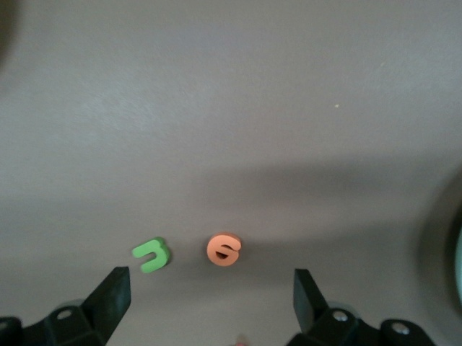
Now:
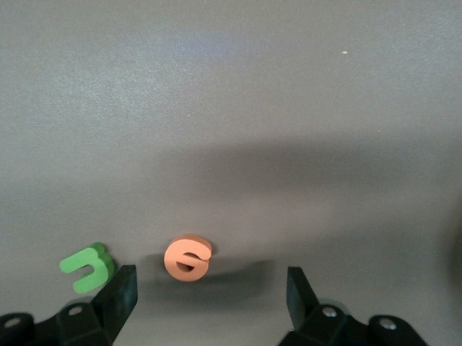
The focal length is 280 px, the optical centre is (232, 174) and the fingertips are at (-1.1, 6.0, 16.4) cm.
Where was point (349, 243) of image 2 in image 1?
[342, 240]
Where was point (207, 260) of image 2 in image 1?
[238, 250]
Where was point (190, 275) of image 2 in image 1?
[226, 261]
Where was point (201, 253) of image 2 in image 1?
[233, 245]
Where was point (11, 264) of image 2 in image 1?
[97, 250]
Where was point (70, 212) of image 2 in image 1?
[140, 214]
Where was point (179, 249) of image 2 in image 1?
[218, 242]
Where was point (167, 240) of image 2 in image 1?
[209, 235]
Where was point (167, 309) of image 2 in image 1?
[208, 287]
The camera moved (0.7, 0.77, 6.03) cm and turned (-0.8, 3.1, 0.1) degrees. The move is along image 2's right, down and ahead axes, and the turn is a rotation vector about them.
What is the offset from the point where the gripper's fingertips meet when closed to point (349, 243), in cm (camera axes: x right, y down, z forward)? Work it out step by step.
Match in image 1: (342, 240)
Lens distortion: small
With the camera's turn undone = (342, 240) rotated by (0.8, -3.1, -0.1) degrees = (325, 234)
Parallax in x = 325 - 349 = -24 px
Pixels from centre = 325 - 232 = 93 px
Depth = (focal length * move right - pixels from centre * move ahead) / parallax = (280 * 0.7 - 93 * 6.03) / (-24) = (196 - 560.79) / (-24) = -364.79 / (-24) = 15.2 cm
Right of the camera = (x - centre x) * depth / focal length = (349 - 232) * 15.2 / 280 = 6.4 cm
Down from the camera = (y - centre y) * depth / focal length = (243 - 174) * 15.2 / 280 = 3.7 cm
From the fingertips = (right, down, depth) - fingertips = (6.4, 3.7, 15.2) - (-1.1, 6.0, 16.4) = (7.5, -2.3, -1.2) cm
Between the fingers? no
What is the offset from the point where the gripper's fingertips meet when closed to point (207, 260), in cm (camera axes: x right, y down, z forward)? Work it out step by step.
Match in image 1: (238, 250)
Lens distortion: small
With the camera's turn undone = (238, 250) rotated by (0.8, -3.1, -0.1) degrees = (223, 246)
Parallax in x = 223 - 207 = 16 px
Pixels from centre = 223 - 232 = -9 px
Depth = (focal length * move right - pixels from centre * move ahead) / parallax = (280 * 0.7 - (-9) * 6.03) / 16 = (196 - (-54.27)) / 16 = 250.27 / 16 = 15.6 cm
Right of the camera = (x - centre x) * depth / focal length = (207 - 232) * 15.6 / 280 = -1.4 cm
Down from the camera = (y - centre y) * depth / focal length = (260 - 174) * 15.6 / 280 = 4.8 cm
From the fingertips = (right, down, depth) - fingertips = (-1.4, 4.8, 15.6) - (-1.1, 6.0, 16.4) = (-0.3, -1.2, -0.8) cm
Between the fingers? maybe
